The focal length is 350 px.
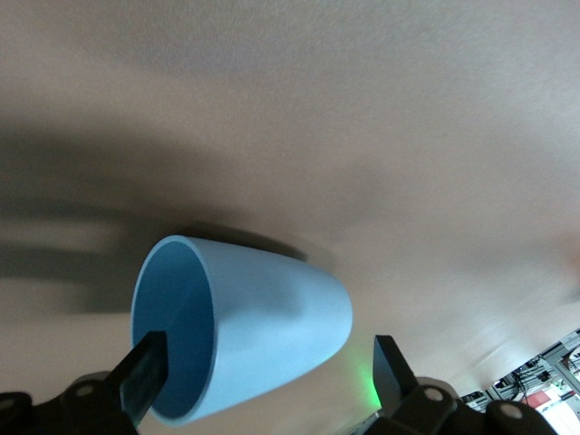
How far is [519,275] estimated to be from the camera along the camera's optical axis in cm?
45.9

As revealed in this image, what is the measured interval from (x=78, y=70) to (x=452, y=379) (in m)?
0.955

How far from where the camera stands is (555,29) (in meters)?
0.179

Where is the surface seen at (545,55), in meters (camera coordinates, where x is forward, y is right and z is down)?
(0.190, 0.138, -0.090)

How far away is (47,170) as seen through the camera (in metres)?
0.128

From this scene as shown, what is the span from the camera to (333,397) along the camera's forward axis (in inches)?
20.44

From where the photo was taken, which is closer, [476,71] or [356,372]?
[476,71]

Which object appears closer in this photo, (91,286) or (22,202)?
(22,202)

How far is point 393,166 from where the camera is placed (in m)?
0.204

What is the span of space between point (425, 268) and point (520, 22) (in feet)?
0.689

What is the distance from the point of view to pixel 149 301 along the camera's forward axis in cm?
17.2

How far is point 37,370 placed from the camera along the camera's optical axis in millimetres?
205

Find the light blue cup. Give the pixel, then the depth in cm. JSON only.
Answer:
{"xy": [237, 329], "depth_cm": 13.3}

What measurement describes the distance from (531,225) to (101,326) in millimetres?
388

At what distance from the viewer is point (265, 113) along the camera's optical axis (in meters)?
0.148

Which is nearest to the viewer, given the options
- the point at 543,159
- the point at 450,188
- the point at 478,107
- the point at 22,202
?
the point at 22,202

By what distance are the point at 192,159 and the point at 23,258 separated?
8.5 centimetres

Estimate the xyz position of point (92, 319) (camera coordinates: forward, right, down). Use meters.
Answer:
(0.193, -0.111, 0.054)
